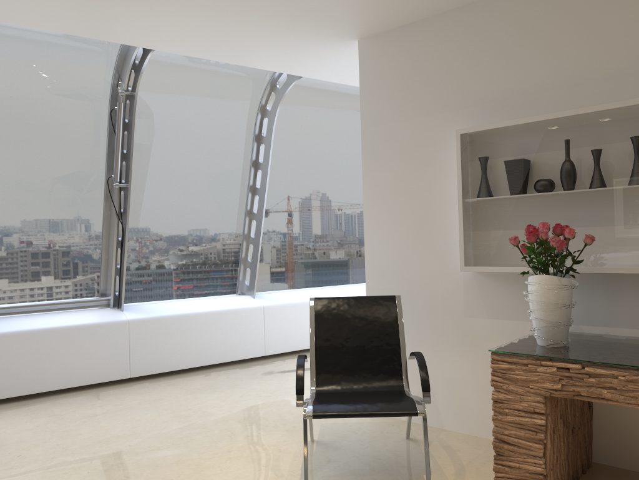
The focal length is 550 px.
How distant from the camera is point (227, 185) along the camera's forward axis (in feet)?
20.7

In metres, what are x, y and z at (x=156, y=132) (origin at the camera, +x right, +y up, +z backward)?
(-1.68, 1.11, -5.70)

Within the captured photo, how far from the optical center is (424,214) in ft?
13.0

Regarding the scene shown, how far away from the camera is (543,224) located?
2932 millimetres

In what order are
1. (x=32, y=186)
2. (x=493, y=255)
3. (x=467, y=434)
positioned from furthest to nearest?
(x=32, y=186), (x=467, y=434), (x=493, y=255)

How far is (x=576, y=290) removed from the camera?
3.29 m

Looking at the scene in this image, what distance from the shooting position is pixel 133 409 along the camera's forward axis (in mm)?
4581

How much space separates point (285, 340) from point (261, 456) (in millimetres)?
3075

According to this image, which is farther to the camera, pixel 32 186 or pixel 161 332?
pixel 161 332

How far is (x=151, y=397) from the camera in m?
4.95

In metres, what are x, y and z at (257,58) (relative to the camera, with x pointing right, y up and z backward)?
(-0.52, 1.53, -4.67)

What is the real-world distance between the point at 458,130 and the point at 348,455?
2.18m

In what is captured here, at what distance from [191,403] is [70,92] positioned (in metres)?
3.04

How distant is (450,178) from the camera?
3.82 metres

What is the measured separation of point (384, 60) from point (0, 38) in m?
3.16

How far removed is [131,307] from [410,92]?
3617 millimetres

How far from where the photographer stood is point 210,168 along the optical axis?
20.1ft

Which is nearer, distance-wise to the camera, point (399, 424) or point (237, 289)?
point (399, 424)

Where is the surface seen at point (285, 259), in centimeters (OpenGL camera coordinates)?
(-43, -24, -705)

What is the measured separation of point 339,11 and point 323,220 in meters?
3.70

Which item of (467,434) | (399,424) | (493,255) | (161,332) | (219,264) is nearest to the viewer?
(493,255)

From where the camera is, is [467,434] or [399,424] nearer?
[467,434]

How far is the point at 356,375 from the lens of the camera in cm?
354
